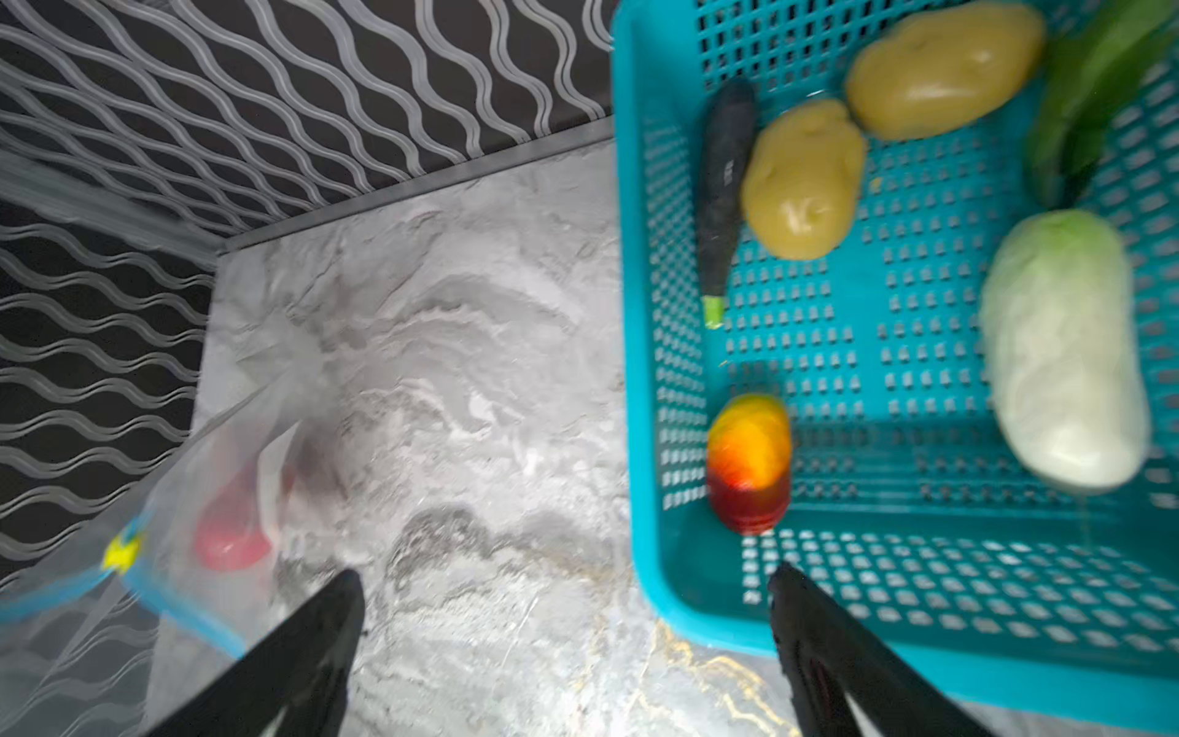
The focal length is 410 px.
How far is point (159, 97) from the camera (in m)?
0.393
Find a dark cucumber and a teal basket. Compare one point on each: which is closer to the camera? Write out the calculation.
Dark cucumber: at (731, 126), depth ≈ 28.3 cm
Teal basket: at (1017, 589), depth ≈ 17.9 cm
Compare the depths: 17.9 < 28.3
Answer: teal basket
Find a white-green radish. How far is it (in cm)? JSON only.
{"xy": [1058, 290], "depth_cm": 19.6}
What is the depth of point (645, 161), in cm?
24.6
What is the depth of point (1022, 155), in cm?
23.3
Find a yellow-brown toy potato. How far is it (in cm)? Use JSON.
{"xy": [955, 59], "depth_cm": 22.6}
